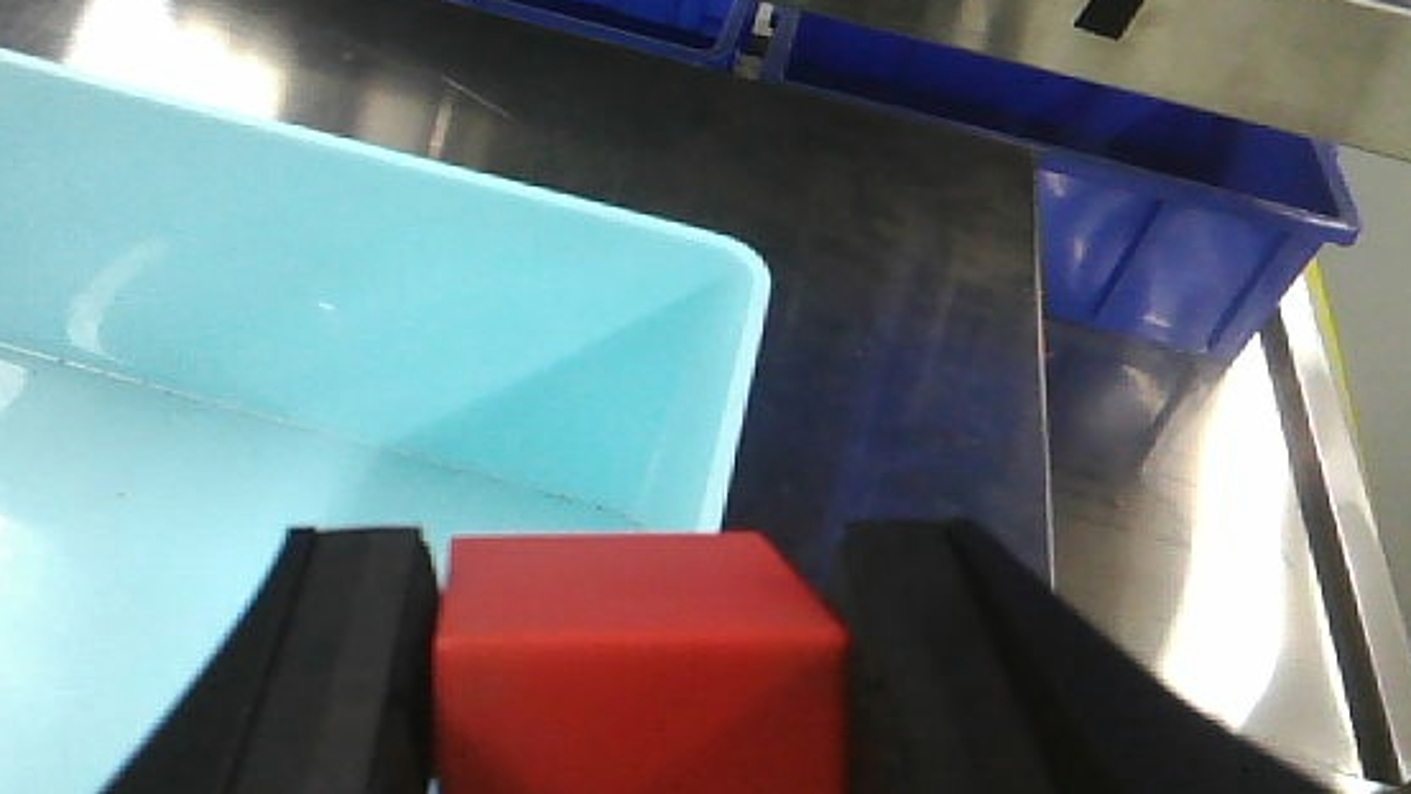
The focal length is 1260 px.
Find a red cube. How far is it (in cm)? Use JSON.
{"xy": [644, 685], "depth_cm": 9.7}
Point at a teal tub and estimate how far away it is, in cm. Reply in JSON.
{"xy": [128, 335], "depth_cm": 35.4}
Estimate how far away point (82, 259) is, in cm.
33.9
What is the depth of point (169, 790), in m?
0.076
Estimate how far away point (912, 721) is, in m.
0.082
